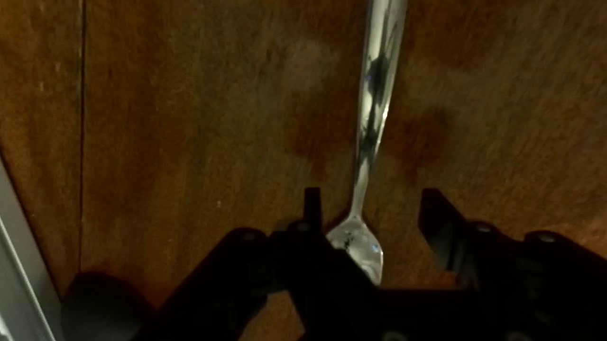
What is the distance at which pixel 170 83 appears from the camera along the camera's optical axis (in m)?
0.173

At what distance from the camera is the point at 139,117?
0.181m

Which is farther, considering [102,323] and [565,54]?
[102,323]

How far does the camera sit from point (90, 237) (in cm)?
21.5

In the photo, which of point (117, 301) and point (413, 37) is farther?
point (117, 301)

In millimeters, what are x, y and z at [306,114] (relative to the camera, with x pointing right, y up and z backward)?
(0, 29, -174)

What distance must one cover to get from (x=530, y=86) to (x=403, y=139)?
61 mm

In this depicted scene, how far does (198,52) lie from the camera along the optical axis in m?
0.166

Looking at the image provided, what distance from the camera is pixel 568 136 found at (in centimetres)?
16.9

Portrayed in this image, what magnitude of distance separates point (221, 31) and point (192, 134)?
0.054 metres

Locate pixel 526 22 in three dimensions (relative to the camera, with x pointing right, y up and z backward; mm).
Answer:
(96, 65, -151)

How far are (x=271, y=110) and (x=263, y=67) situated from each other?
0.021 meters

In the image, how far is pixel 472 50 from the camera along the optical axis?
15.7cm

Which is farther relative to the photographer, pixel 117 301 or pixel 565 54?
pixel 117 301

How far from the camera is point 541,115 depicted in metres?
0.166

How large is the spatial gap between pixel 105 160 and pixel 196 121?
0.059 meters

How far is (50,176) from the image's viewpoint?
0.656 ft
